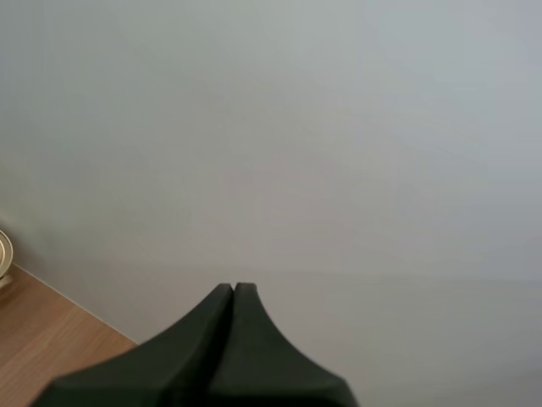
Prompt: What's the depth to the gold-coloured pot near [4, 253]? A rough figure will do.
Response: about 53 centimeters

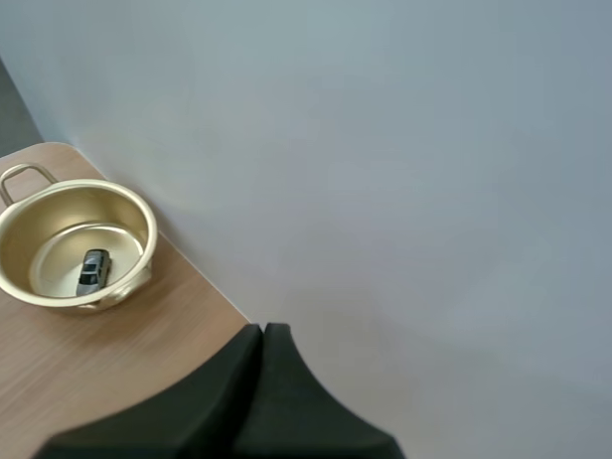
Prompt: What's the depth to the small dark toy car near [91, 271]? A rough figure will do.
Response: about 40 centimeters

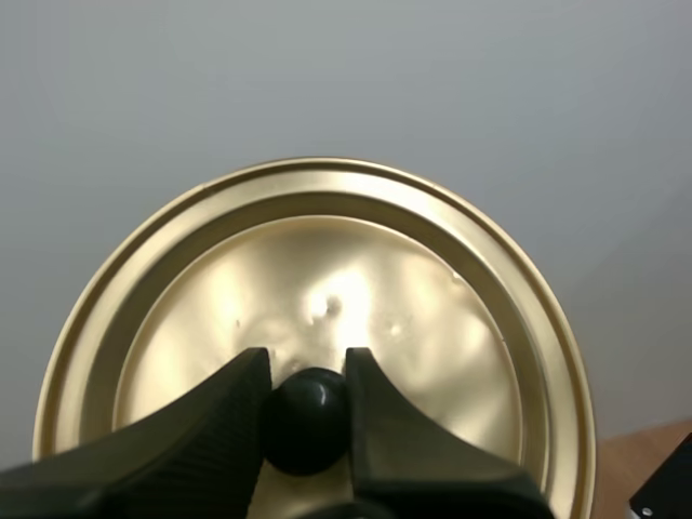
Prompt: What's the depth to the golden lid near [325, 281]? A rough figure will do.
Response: about 15 centimeters

